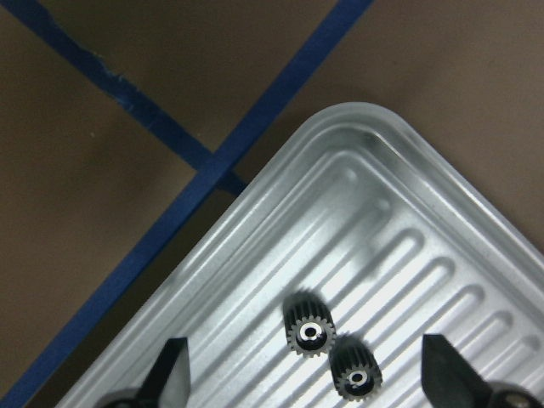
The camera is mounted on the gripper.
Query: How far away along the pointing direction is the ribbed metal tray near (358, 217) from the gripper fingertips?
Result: Roughly 0.012 m.
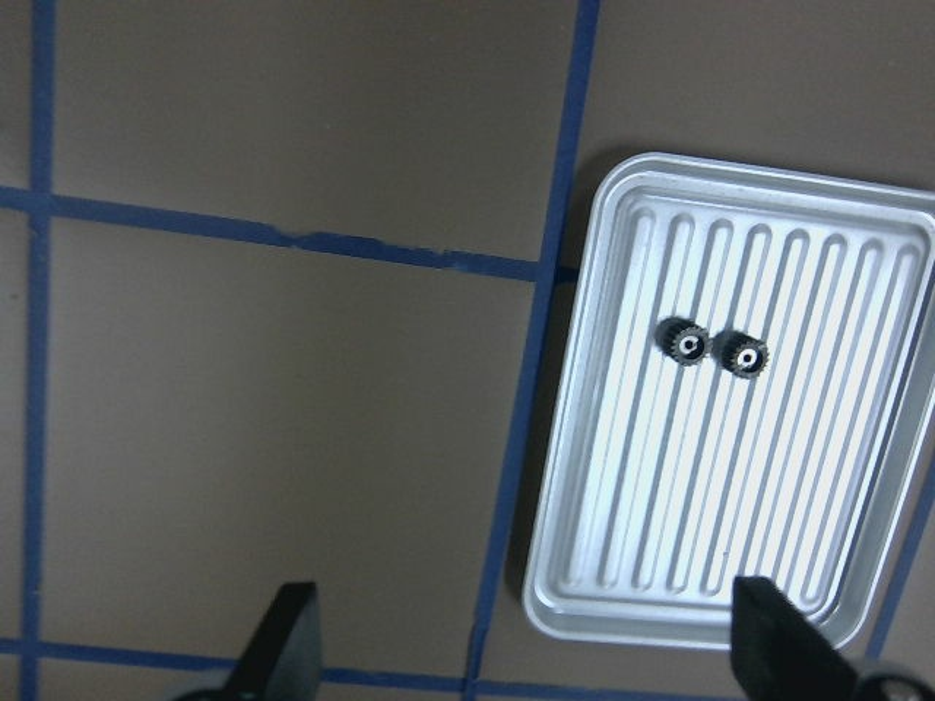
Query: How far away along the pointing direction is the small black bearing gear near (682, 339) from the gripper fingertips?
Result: Roughly 0.180 m.
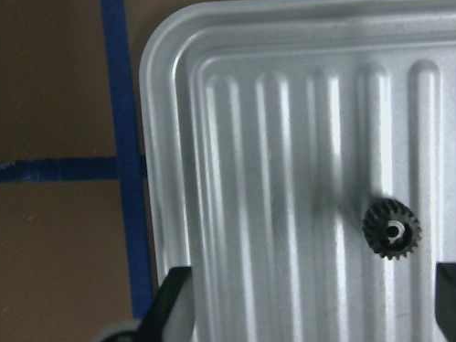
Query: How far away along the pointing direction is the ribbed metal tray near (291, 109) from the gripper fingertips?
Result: Roughly 0.017 m.
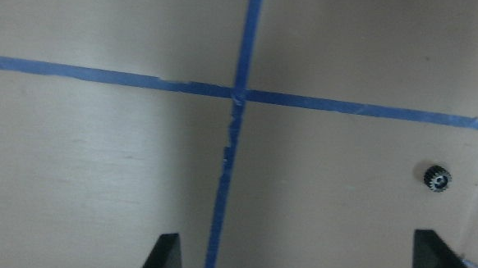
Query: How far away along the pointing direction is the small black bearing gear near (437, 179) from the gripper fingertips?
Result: Roughly 0.166 m.
